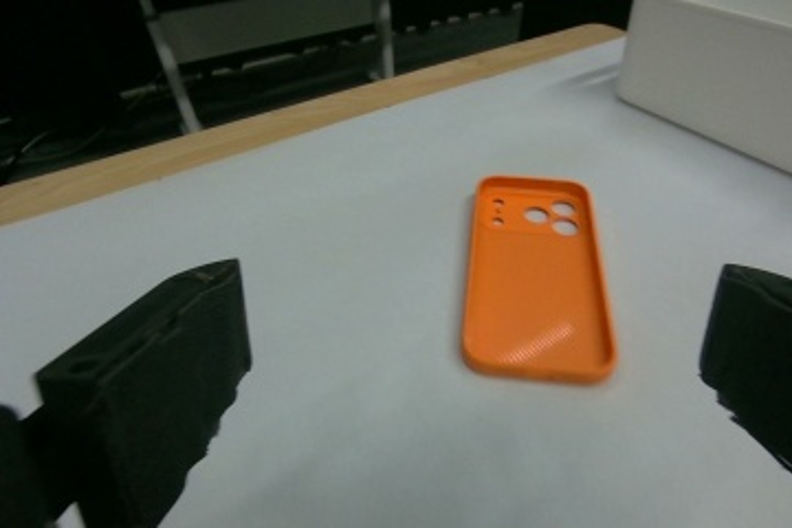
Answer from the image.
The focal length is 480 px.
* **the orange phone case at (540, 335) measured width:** 7.6cm
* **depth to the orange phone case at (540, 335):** 24.7cm
